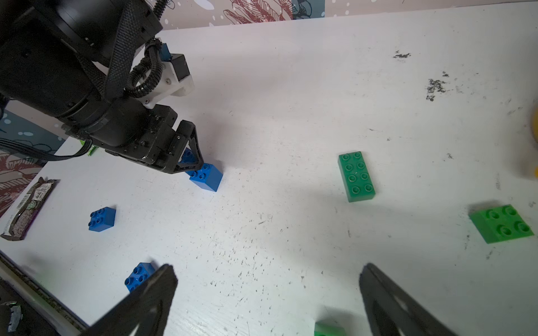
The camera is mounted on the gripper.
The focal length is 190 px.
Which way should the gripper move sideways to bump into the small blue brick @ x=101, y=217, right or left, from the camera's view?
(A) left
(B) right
(A)

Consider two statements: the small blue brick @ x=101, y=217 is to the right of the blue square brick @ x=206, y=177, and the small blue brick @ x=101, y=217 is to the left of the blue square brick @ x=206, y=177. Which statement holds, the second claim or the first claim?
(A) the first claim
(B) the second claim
(B)

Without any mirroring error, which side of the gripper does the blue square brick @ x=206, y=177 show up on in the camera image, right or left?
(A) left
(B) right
(A)

